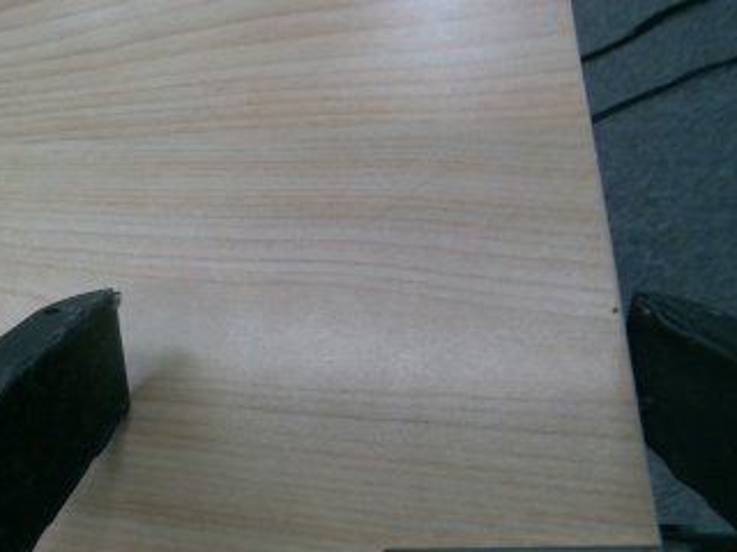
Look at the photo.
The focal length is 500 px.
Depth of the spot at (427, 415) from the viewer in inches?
~3.6 in

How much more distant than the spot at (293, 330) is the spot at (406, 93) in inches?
~0.9 in

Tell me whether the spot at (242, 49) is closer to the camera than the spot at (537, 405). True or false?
false

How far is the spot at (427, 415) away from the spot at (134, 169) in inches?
~3.6 in

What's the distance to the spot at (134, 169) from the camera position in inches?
~4.8 in

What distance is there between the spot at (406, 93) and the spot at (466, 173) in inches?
~1.1 in

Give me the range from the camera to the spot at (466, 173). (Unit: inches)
~4.4 in

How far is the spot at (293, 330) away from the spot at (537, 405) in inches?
~1.9 in

